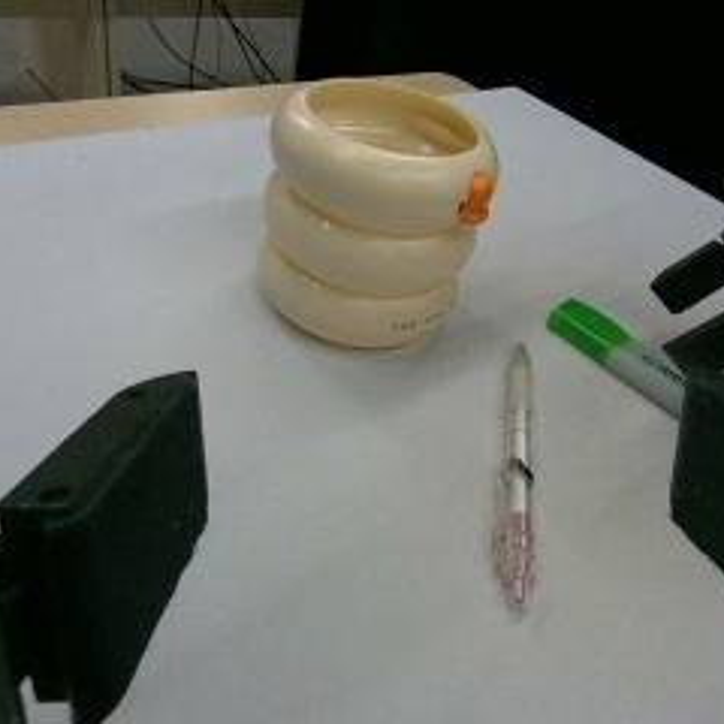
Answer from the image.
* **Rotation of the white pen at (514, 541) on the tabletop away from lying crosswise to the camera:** 78°
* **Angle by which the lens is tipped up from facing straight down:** 49°
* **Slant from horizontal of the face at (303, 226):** 78°
